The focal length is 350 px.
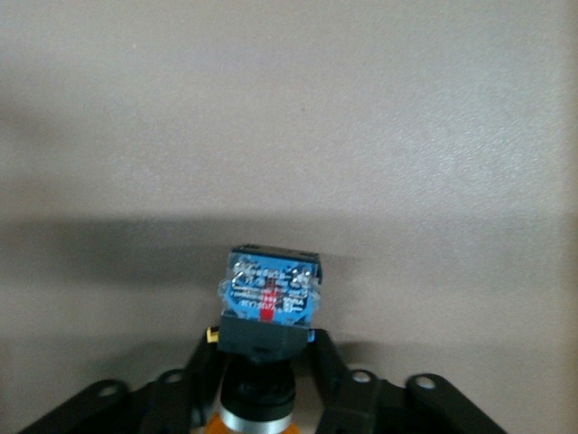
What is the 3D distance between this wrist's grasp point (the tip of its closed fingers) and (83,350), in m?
0.09

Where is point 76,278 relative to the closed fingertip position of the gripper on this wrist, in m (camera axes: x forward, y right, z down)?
(0.000, -0.091, -0.032)

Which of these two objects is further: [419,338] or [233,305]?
[419,338]

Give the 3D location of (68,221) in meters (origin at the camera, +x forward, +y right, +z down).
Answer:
(0.163, -0.105, 0.002)

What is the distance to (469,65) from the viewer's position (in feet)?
0.47

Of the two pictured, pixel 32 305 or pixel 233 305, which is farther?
pixel 32 305

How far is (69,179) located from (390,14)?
0.16 metres

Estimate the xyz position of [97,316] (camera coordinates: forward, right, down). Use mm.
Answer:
(164, -91, 46)

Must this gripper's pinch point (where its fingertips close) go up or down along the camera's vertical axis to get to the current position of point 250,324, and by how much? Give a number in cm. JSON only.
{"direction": "up", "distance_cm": 2.1}

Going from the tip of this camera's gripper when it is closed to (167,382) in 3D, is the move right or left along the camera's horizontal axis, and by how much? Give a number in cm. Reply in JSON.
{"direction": "left", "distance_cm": 3.0}

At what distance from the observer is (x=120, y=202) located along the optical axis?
0.16 m

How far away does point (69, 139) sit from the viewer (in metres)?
0.16

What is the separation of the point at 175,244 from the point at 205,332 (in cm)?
4.1

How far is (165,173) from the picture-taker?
6.18 inches

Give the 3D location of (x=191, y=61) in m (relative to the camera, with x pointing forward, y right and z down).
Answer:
(0.153, -0.044, -0.069)

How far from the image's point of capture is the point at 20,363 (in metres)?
0.17

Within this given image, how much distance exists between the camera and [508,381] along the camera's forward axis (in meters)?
0.15

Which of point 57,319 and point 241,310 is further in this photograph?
point 57,319

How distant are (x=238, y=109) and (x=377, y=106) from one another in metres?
0.06

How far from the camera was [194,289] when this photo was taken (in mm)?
158

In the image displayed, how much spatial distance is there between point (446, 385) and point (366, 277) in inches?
2.06

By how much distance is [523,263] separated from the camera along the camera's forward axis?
14.3 centimetres

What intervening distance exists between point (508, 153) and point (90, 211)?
0.18 meters

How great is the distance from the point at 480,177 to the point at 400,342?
0.253 ft

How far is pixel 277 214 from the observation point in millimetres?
153
